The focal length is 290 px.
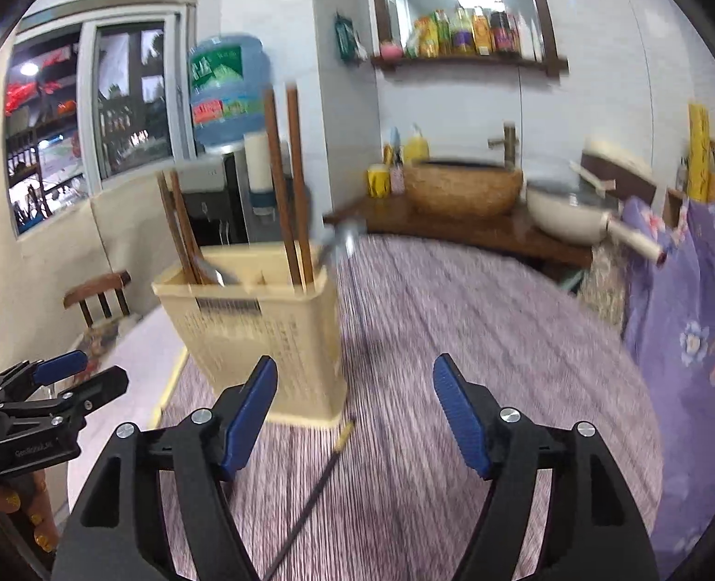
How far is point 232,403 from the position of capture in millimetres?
81

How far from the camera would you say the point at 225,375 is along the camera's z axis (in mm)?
224

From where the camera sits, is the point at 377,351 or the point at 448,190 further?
the point at 448,190

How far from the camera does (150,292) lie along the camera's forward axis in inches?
32.50

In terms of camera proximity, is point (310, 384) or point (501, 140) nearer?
point (310, 384)

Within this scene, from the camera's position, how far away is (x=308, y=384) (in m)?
0.21

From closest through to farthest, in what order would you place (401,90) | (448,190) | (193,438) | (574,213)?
(193,438) → (574,213) → (448,190) → (401,90)

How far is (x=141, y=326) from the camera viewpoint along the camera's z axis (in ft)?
1.27

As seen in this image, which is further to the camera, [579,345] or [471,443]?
[579,345]

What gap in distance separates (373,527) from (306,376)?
0.435 feet

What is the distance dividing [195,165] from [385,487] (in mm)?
915

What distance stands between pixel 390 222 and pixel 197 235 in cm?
69.8

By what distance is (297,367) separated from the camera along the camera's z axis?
0.20m

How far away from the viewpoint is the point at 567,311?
0.35 m

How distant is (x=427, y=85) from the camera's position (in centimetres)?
87.4

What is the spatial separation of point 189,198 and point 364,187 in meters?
0.65

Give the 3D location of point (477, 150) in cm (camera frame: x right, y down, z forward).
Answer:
(45.8, -52.8, 92.0)

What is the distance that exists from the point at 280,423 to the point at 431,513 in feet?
0.53

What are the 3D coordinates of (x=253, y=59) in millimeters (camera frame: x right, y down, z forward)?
(-326, -723, 628)

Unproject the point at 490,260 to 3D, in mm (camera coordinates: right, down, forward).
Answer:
(259, -58, 510)

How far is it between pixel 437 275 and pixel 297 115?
1.227 ft

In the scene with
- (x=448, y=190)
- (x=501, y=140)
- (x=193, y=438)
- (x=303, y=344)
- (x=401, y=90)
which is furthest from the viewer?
(x=401, y=90)

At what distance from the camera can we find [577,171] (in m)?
0.54
